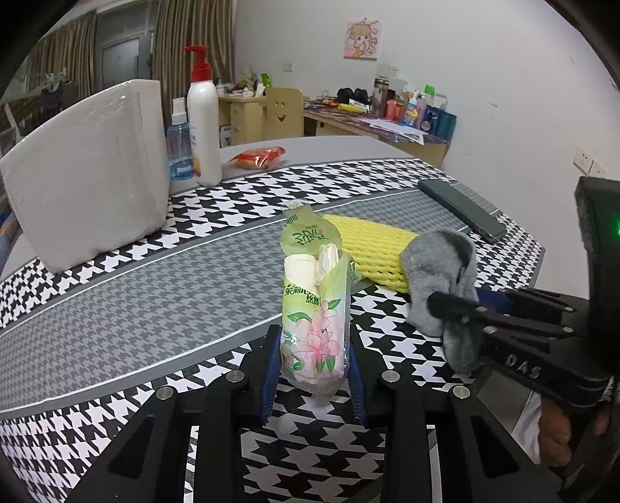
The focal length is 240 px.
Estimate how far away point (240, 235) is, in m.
0.218
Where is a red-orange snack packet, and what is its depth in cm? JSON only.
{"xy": [255, 158], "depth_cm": 31.9}
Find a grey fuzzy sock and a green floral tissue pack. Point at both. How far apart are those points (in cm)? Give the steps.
Grey fuzzy sock: at (440, 260), depth ~ 15.8 cm
Green floral tissue pack: at (319, 274), depth ~ 11.6 cm
Difference across the image ~ 9.1 cm
Depth difference = 15.8 - 11.6 = 4.2 cm
Distance = sqrt(difference across the image**2 + depth difference**2) = sqrt(9.1**2 + 4.2**2) = 10.0 cm
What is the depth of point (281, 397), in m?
0.121
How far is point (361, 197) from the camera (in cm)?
29.3
